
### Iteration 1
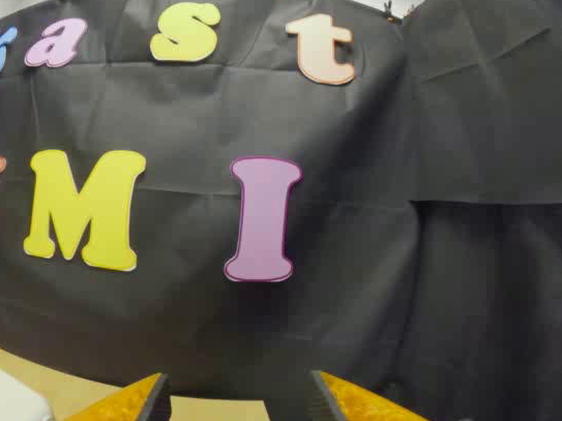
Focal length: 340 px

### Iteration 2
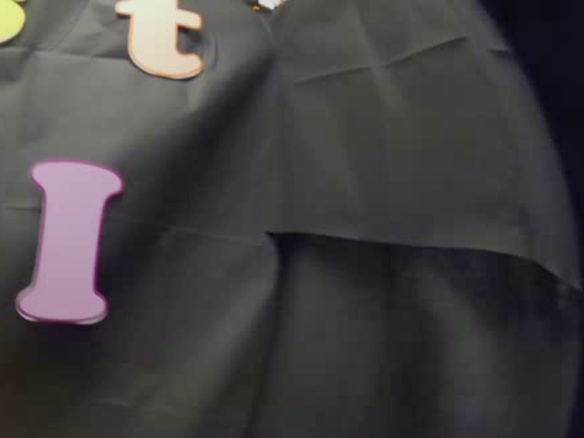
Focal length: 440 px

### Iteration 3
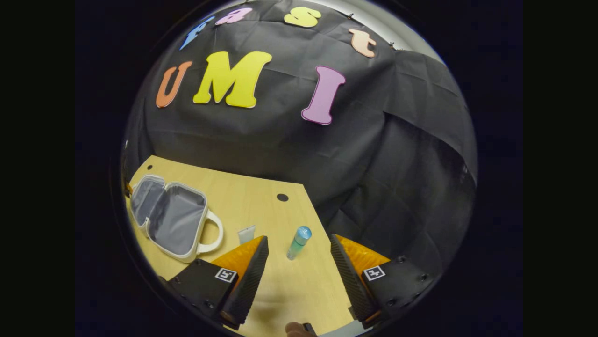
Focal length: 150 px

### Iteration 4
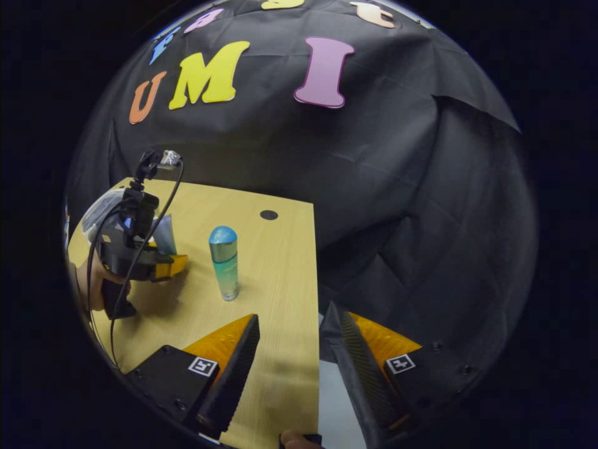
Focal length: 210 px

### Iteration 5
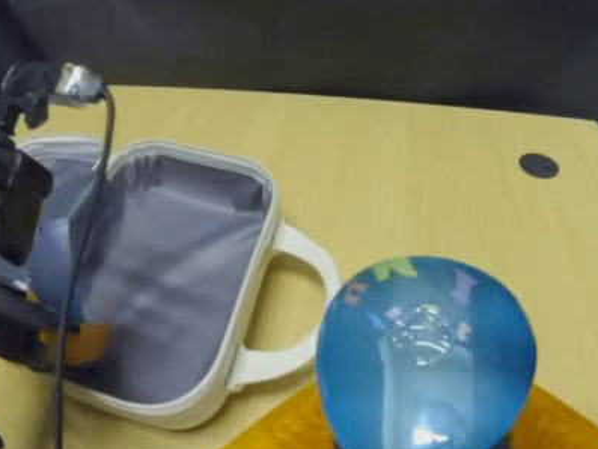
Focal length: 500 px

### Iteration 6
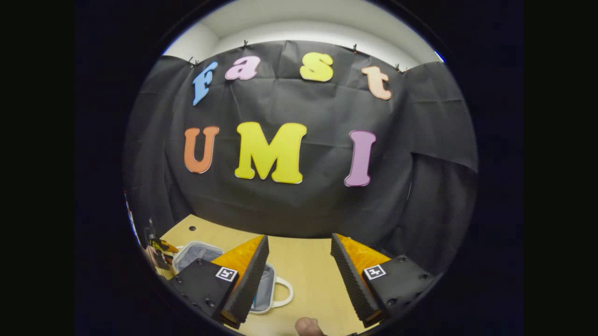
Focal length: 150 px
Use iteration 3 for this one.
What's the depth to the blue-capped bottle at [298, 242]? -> 35.4 cm
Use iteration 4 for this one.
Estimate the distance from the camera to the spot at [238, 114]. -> 60.1 cm
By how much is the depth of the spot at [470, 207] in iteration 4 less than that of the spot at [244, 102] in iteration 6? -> 18.0 cm
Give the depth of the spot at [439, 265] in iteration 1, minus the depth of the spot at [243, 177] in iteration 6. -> 11.3 cm
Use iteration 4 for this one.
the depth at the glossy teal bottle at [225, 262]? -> 27.5 cm
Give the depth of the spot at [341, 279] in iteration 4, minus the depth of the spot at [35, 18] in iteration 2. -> 23.9 cm
